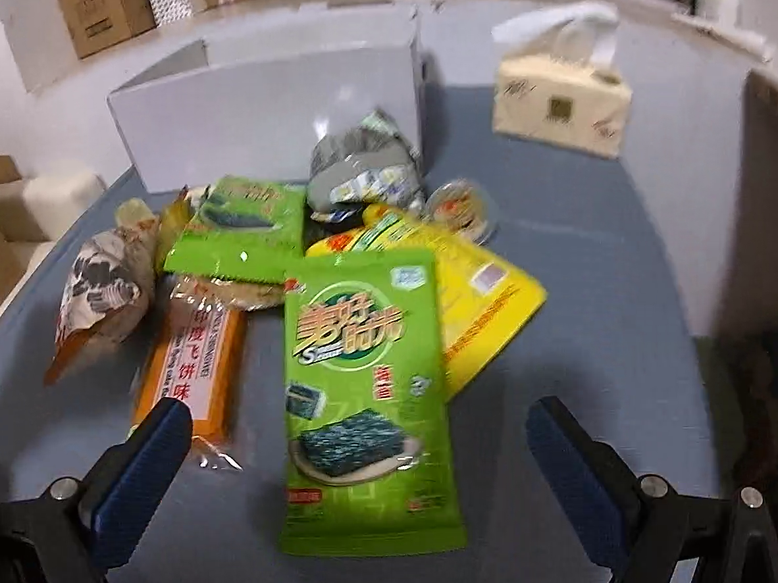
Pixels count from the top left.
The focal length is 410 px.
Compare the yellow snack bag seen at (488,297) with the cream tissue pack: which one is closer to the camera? The yellow snack bag.
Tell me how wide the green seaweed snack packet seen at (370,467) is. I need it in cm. 6.8cm.
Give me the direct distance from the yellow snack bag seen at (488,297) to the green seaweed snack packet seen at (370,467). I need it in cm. 10.2cm.
